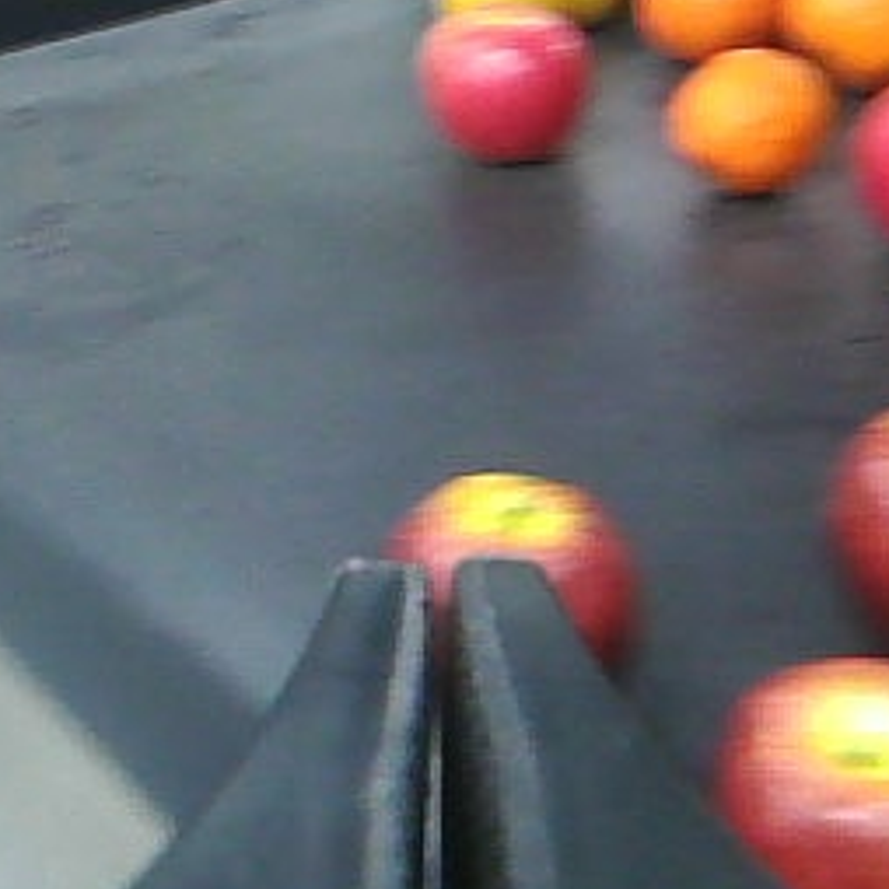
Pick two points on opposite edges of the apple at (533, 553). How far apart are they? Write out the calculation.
Actual span: about 7.0 cm
Edges: (410, 511), (634, 589)
Apparent span = sqrt((634 - 410)^2 + (589 - 511)^2) = 237 px
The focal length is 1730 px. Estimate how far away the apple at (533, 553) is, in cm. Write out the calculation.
Distance from the camera = focal length * actual span / apparent span = 1730 * 7.0 / 237 = 51.1 cm
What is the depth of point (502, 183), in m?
0.974
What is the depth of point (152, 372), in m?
0.787
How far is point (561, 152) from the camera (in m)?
1.012
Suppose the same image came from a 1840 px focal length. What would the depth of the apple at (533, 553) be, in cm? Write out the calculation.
Distance from the camera = focal length * actual span / apparent span = 1840 * 7.0 / 237 = 54.3 cm
